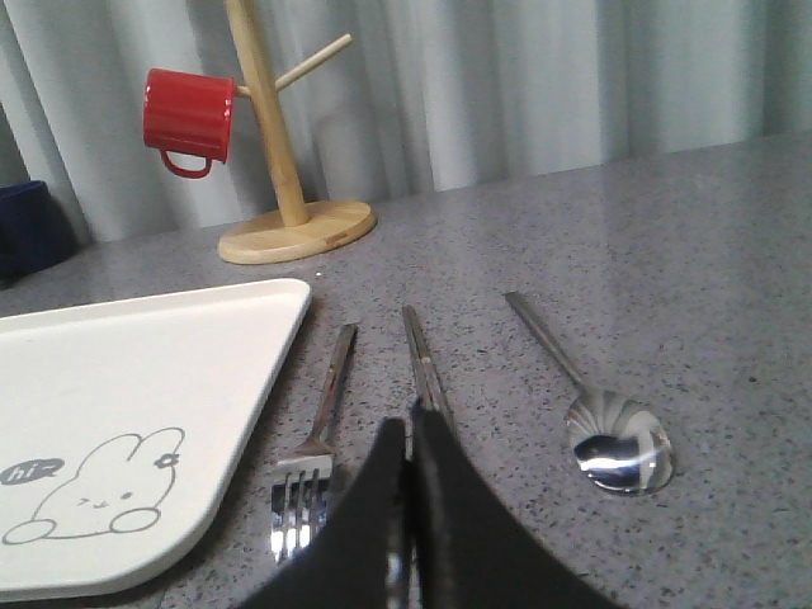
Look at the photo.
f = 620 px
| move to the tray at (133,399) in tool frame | left: 0.15 metres, down: 0.11 metres, forward: 0.21 metres |
